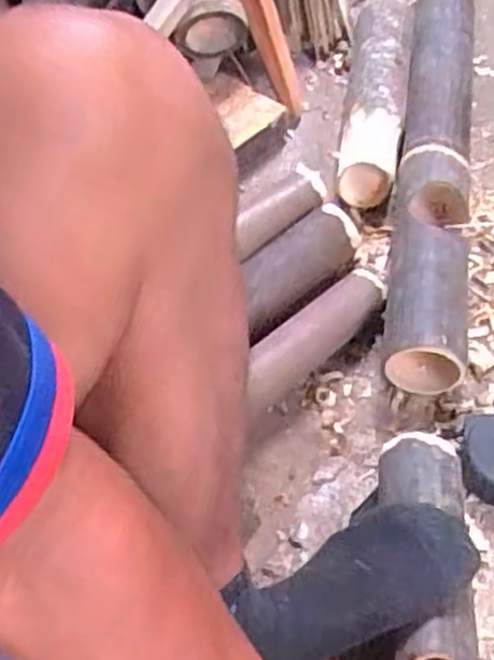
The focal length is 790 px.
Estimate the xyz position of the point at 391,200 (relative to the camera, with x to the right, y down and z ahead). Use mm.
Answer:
(156, -140, 847)

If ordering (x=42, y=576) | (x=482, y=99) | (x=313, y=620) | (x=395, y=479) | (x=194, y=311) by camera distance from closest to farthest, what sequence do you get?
1. (x=42, y=576)
2. (x=194, y=311)
3. (x=313, y=620)
4. (x=395, y=479)
5. (x=482, y=99)

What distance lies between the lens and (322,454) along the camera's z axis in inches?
28.11

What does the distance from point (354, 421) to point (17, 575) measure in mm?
454

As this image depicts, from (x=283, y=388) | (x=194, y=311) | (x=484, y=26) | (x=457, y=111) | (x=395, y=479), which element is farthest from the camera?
(x=484, y=26)

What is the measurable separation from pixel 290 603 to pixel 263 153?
0.553 meters

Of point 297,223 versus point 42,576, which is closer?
point 42,576

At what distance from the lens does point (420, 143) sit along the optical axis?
2.724 ft

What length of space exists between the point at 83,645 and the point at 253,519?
38.4 centimetres

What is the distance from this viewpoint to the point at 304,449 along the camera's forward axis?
72.4 cm

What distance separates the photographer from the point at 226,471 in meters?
0.473

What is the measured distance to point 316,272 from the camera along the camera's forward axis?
79.2 cm

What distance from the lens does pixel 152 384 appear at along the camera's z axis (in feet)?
1.297

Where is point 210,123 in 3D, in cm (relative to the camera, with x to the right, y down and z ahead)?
(-1.5, -8.8, 33.5)

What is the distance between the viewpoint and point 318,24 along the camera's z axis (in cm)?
104.1

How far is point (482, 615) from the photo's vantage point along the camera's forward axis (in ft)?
1.965

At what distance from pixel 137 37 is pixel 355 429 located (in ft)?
1.533

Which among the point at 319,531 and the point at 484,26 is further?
the point at 484,26

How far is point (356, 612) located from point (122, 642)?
0.242 metres

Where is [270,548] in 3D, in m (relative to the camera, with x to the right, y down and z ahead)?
(0.020, 0.185, 0.664)

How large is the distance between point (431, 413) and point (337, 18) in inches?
23.25

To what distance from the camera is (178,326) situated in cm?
38.6
